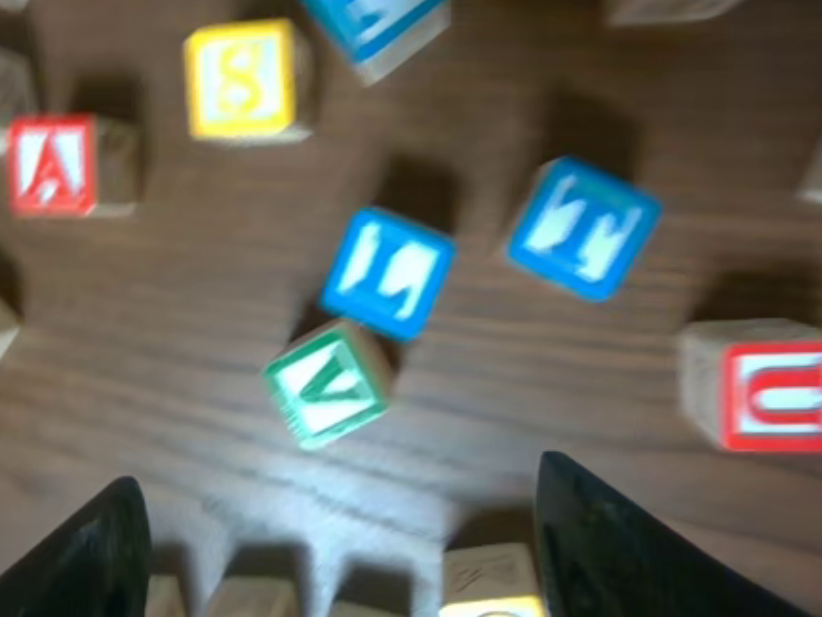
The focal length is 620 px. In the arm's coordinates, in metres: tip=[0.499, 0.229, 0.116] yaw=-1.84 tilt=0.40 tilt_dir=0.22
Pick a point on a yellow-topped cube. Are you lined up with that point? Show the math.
Yellow-topped cube: pixel (246, 56)
Spot straight below the gripper: (384, 384)
Error right in the image ≈ -0.039 m
Error up in the image ≈ 0.096 m
Image right, in the arm's axes = (cos(yaw), sin(yaw)) = (cos(-1.84), sin(-1.84)) = (-0.266, -0.964)
Image up, in the arm's axes = (-sin(yaw), cos(yaw)) = (0.964, -0.266)
Move = error right · image right + error up · image up = -0.039 · (-0.266, -0.964) + 0.096 · (0.964, -0.266) = (0.103, 0.012) m
New position = tip + move = (0.499, 0.229) + (0.103, 0.012) = (0.602, 0.241) m
Length of the move = √(0.103² + 0.012²) = 0.104 m
Lined up (within 0.02 m)? 0.104 ≥ 0.02, so no
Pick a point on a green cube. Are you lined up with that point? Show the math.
Green cube: pixel (332, 374)
Spot straight below the gripper: (384, 384)
Error right in the image ≈ -0.014 m
Error up in the image ≈ 0.003 m
Image right, in the arm's axes = (cos(yaw), sin(yaw)) = (cos(-1.84), sin(-1.84)) = (-0.266, -0.964)
Image up, in the arm's axes = (-sin(yaw), cos(yaw)) = (0.964, -0.266)
Move = error right · image right + error up · image up = -0.014 · (-0.266, -0.964) + 0.003 · (0.964, -0.266) = (0.007, 0.013) m
New position = tip + move = (0.499, 0.229) + (0.007, 0.013) = (0.506, 0.242) m
Length of the move = √(0.007² + 0.013²) = 0.015 m
Lined up (within 0.02 m)? 0.015 < 0.02, so yes
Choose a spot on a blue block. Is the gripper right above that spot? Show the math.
Blue block: pixel (394, 258)
Spot straight below the gripper: (384, 384)
Error right in the image ≈ 0.004 m
Error up in the image ≈ 0.038 m
Image right, in the arm's axes = (cos(yaw), sin(yaw)) = (cos(-1.84), sin(-1.84)) = (-0.266, -0.964)
Image up, in the arm's axes = (-sin(yaw), cos(yaw)) = (0.964, -0.266)
Move = error right · image right + error up · image up = 0.004 · (-0.266, -0.964) + 0.038 · (0.964, -0.266) = (0.036, -0.014) m
New position = tip + move = (0.499, 0.229) + (0.036, -0.014) = (0.535, 0.215) m
Length of the move = √(0.036² + (-0.014)²) = 0.039 m
Lined up (within 0.02 m)? 0.039 ≥ 0.02, so no
